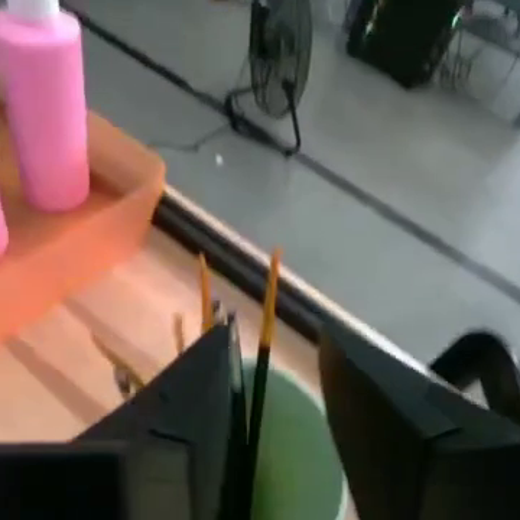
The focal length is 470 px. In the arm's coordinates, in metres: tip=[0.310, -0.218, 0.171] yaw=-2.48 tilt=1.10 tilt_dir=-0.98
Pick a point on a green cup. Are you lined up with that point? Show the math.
Green cup: pixel (293, 448)
Going straight down, the gripper lands: below the picture
Offset right in the picture ≈ 0.024 m
Offset up in the picture ≈ 0.010 m
Picture right, in the arm's axes = (cos(yaw), sin(yaw)) = (cos(-2.48), sin(-2.48)) = (-0.789, -0.614)
Picture up, in the arm's axes = (-sin(yaw), cos(yaw)) = (0.614, -0.789)
Move = offset right * picture right + offset up * picture up = 0.024 * (-0.789, -0.614) + 0.010 * (0.614, -0.789) = (-0.013, -0.023) m
New position = tip + move = (0.310, -0.218) + (-0.013, -0.023) = (0.297, -0.241) m
Distance to move = sqrt((-0.013)^2 + (-0.023)^2) = 0.026 m
Lined up (within 0.02 m)? 0.026 >= 0.02, so no
